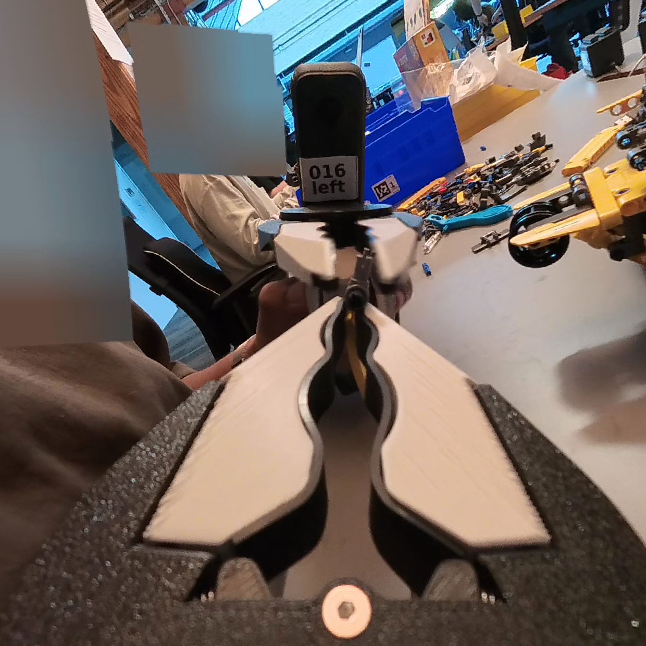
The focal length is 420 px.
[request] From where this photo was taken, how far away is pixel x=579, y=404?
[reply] 19.3cm
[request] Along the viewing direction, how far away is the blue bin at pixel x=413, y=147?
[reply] 67.7cm
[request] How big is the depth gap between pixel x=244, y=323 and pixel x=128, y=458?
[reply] 123.9cm
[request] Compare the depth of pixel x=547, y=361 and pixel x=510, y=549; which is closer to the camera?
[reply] pixel x=510, y=549
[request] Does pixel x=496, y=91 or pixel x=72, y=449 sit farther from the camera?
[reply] pixel x=496, y=91
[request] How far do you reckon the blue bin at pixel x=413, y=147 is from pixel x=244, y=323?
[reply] 80.0cm
